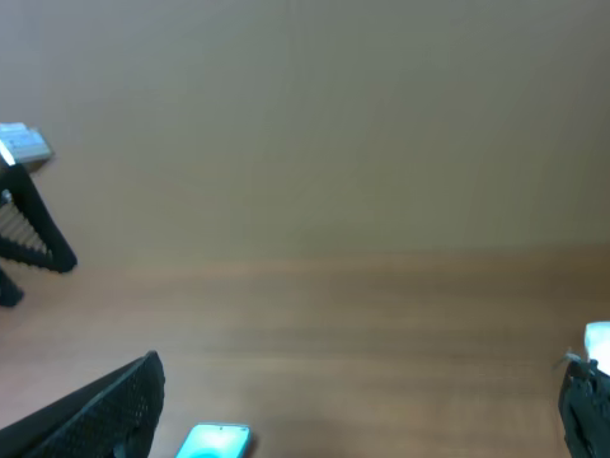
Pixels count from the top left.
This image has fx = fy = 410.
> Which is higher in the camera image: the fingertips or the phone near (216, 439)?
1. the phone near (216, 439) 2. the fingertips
2
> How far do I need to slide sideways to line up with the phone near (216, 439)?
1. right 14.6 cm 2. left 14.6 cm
2
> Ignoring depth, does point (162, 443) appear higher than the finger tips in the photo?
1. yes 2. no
2
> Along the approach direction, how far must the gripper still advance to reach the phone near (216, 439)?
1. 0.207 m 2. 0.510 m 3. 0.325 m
1
